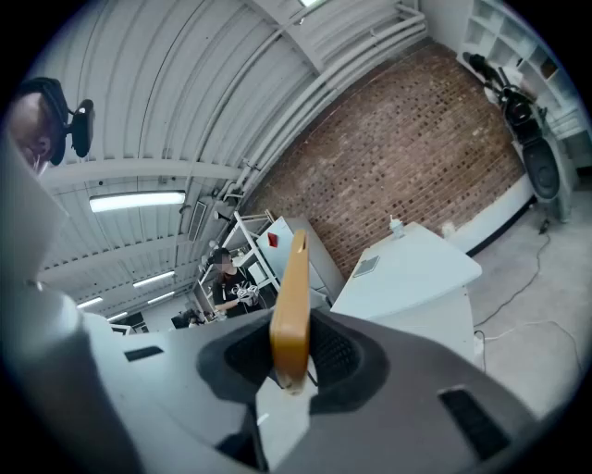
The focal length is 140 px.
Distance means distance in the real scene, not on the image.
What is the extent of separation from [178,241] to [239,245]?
172.5 cm

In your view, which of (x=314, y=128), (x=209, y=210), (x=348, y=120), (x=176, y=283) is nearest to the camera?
(x=348, y=120)

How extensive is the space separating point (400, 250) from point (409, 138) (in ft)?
4.526

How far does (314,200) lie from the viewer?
188.5cm

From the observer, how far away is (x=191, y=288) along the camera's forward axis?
15.362ft

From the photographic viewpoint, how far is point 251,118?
61.11 inches

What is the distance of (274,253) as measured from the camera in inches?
62.79

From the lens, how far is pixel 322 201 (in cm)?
182.4

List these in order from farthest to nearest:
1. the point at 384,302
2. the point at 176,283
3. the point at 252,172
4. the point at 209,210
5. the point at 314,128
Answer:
the point at 176,283 > the point at 209,210 > the point at 252,172 > the point at 314,128 > the point at 384,302

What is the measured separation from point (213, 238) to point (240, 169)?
185.2 centimetres

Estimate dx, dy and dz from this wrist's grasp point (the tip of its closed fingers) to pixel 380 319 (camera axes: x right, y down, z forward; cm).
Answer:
(28.1, 21.1, 27.1)

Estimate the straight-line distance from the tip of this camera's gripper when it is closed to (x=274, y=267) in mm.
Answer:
1577

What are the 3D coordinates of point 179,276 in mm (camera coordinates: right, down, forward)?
(-4223, 1366, 4118)

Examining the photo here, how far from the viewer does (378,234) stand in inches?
60.03

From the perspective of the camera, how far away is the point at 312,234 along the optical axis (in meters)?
1.752

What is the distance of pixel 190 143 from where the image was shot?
135.5 cm

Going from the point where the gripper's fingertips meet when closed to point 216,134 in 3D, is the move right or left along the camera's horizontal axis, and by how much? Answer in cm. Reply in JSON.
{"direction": "left", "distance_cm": 106.5}

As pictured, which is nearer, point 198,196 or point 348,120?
point 348,120

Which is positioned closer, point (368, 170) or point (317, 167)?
point (368, 170)

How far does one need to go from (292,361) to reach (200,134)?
2.288 meters

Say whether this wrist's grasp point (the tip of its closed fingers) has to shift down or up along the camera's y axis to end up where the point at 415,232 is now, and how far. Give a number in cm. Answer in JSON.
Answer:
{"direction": "up", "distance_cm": 9.7}

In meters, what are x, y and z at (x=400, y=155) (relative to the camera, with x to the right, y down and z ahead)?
(1.163, -0.928, 1.219)

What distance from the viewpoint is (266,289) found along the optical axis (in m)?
2.265

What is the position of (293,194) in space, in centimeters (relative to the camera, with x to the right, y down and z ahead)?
(-4.0, -65.7, 203.7)

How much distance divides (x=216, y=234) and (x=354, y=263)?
3.026m

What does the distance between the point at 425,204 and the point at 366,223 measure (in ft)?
2.326

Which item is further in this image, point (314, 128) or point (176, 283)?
point (176, 283)
